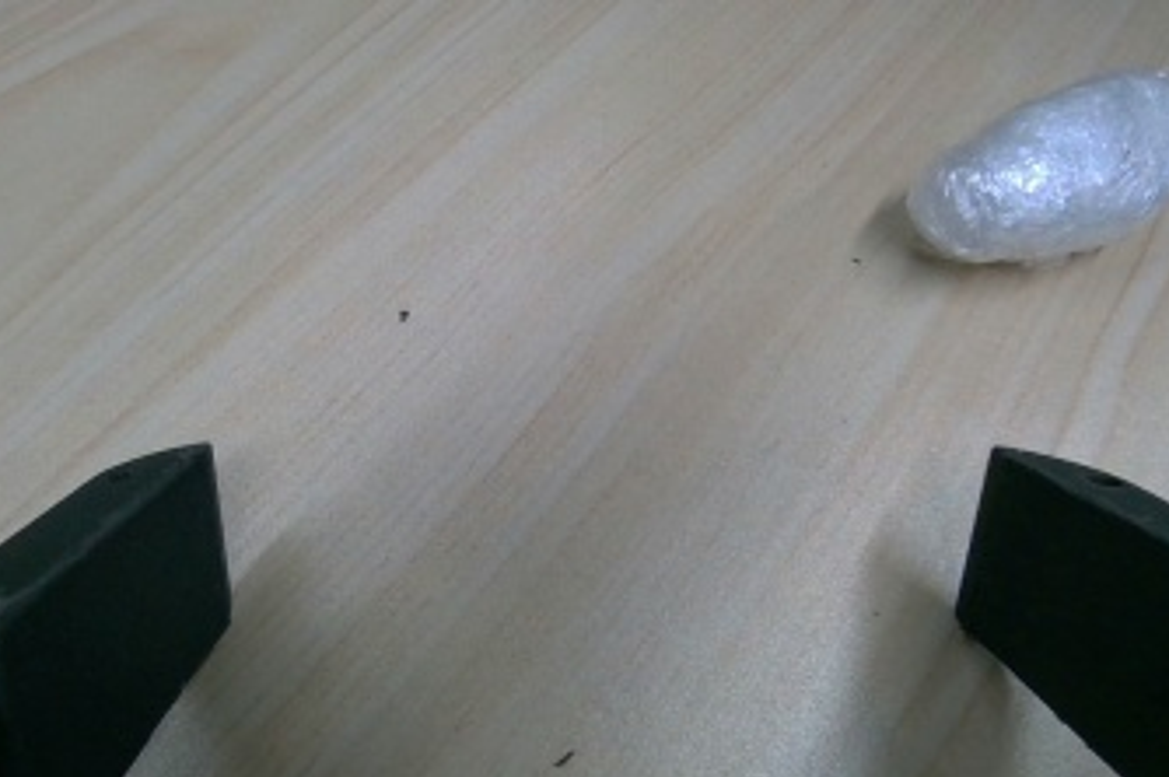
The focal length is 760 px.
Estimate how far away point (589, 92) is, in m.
0.140
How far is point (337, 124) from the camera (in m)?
0.137
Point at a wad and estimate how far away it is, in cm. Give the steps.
Position in the image: (1076, 162)
Edges: (1053, 95), (1115, 240)
Size in pixels = sqrt((1115 - 1053)^2 + (240 - 95)^2) = 158 px
Physical size: about 2.4 cm
Distance = focal length * physical size / size in pixels = 760 * 2.4 / 158 = 11.5 cm
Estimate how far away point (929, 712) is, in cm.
9.2
